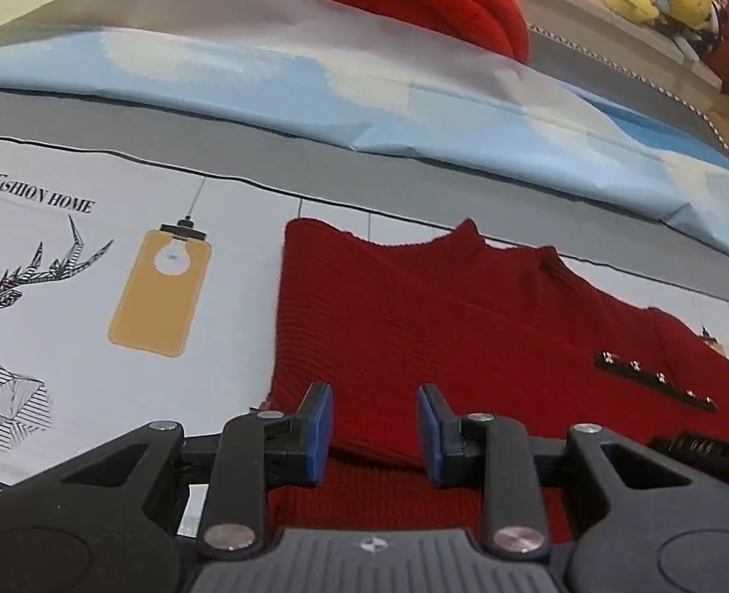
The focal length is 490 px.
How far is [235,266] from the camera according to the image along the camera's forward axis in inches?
15.25

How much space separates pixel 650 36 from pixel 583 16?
20.2cm

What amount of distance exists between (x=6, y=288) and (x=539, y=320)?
453 millimetres

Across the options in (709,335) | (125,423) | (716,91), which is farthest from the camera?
(716,91)

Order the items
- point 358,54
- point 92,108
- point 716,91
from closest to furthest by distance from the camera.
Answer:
point 92,108
point 358,54
point 716,91

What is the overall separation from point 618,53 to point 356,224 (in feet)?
3.429

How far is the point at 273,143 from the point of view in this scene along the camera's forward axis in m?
0.497

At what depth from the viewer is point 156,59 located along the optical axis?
49.6cm

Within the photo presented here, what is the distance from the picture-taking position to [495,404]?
355 millimetres

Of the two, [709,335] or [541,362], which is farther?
[709,335]

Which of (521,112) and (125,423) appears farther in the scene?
(521,112)

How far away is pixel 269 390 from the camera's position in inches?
12.74

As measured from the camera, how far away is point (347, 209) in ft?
1.533

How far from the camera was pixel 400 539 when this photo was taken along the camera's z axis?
62 mm

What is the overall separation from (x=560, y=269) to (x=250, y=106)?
14.68 inches

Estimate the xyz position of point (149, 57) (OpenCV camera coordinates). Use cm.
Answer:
(-25.8, -27.9, 49.5)

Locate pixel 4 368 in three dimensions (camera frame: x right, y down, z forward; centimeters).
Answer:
(-25.3, 5.3, 27.6)

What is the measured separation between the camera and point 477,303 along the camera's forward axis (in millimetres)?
418

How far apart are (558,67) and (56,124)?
0.933 m

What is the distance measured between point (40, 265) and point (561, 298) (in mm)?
466

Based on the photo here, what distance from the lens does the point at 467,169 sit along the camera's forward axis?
56.6cm

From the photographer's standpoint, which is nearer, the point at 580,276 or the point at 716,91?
the point at 580,276

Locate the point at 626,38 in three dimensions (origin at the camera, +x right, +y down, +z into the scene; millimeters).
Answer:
(669, -655, 1002)
